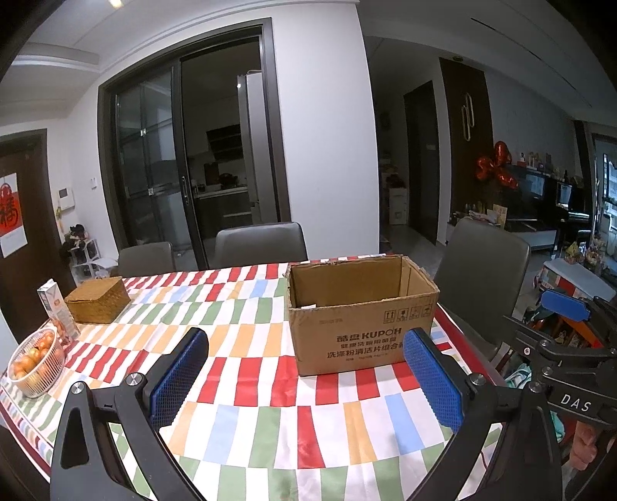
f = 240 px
[request] Is the spot at x=338, y=249 at a shallower depth than the spot at x=481, y=310?
[reply] No.
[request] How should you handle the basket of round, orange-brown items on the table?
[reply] Keep it level and lift gently.
[request] What's the distance to the cardboard box at x=363, y=312 from the camera position in cm? A rough figure will do.
[reply] 32 centimeters.
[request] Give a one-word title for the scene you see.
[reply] Home
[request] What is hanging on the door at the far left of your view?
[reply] It is a white poster with a red design on it.
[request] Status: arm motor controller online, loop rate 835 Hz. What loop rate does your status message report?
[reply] 835 Hz
[request] What's the z-distance of the table at x=247, y=389 from the camera in cm? A rough figure will do.
[reply] 36 centimeters.
